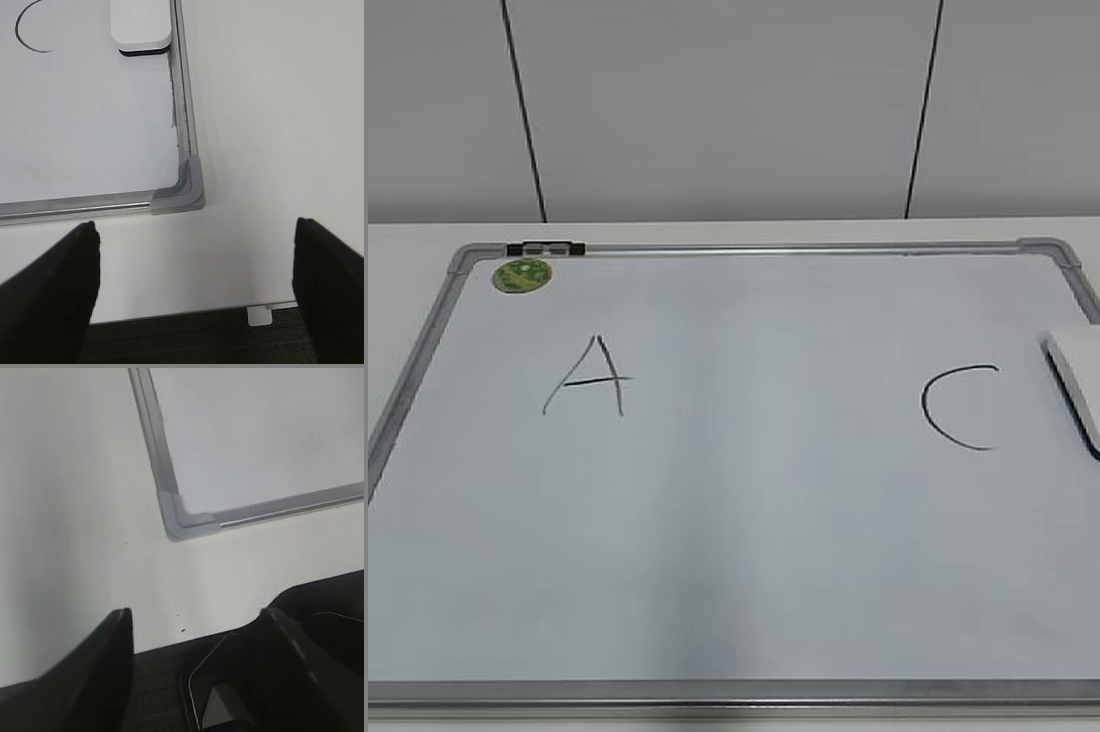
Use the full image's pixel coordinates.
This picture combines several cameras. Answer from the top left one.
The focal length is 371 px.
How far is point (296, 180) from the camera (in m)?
0.33
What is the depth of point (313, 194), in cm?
32.8
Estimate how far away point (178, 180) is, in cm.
32.4
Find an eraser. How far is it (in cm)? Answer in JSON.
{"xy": [141, 23], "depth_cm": 38.1}
